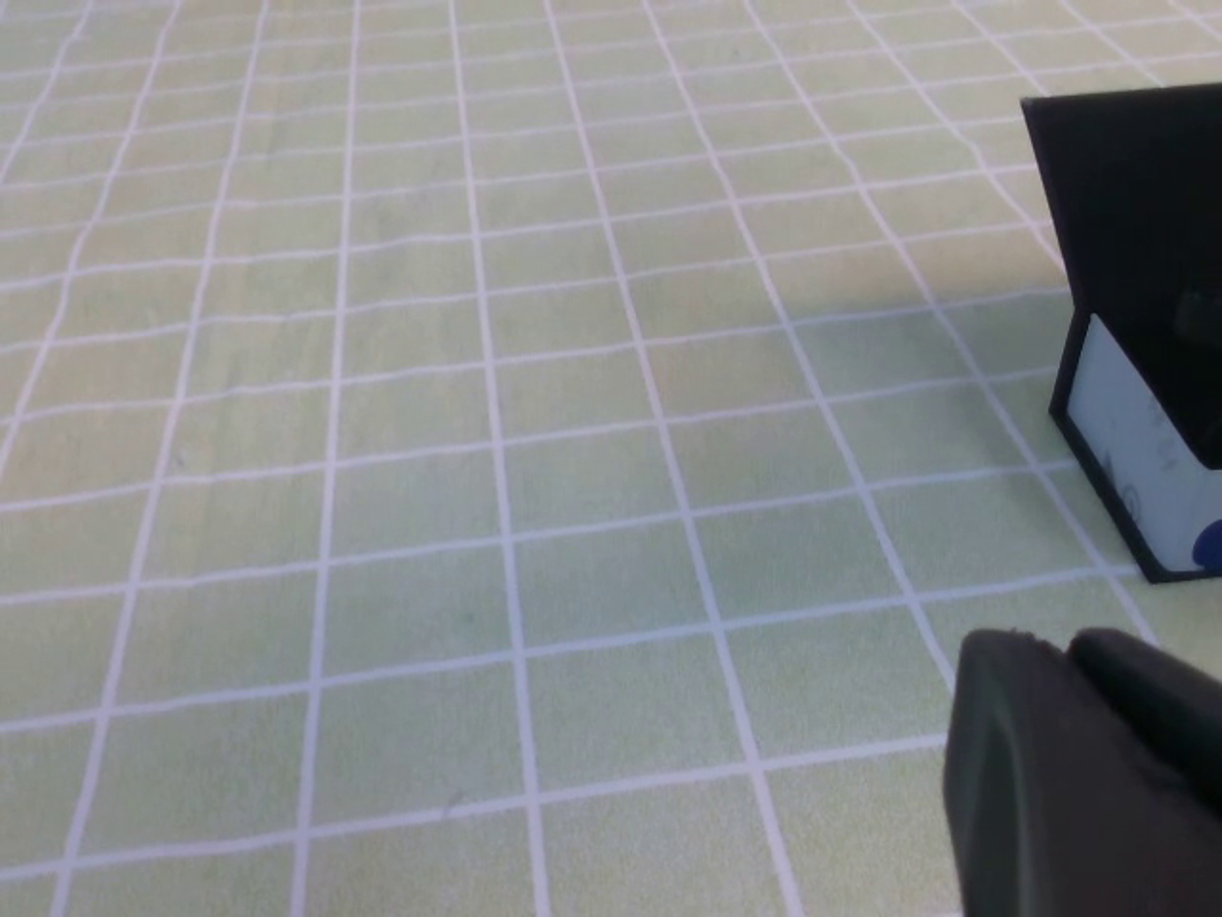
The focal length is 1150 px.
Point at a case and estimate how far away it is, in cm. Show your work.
Location: (1142, 249)
Endpoints: (1121, 93), (1161, 582)
Apparent span = sqrt((1161 - 1121)^2 + (582 - 93)^2) = 491 px
Physical span ≈ 11.7 cm
Distance from the camera = focal length * physical span / apparent span = 1150 * 11.7 / 491 = 27.4 cm
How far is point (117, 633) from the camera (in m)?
0.293
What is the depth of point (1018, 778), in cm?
8.5
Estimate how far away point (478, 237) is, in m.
0.422
